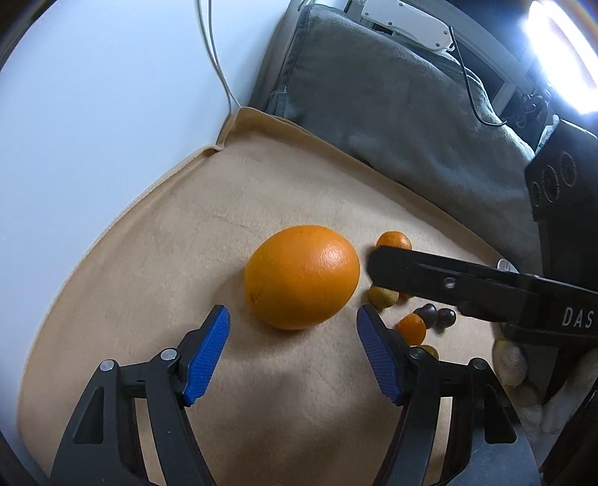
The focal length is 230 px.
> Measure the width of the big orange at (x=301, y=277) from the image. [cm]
Something like 7.0 cm.
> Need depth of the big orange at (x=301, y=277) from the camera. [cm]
It's roughly 11.7 cm from the lens.
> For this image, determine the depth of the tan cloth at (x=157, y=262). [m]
Approximately 0.143 m.
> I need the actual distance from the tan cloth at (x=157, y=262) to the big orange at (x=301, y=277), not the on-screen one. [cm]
10.4 cm
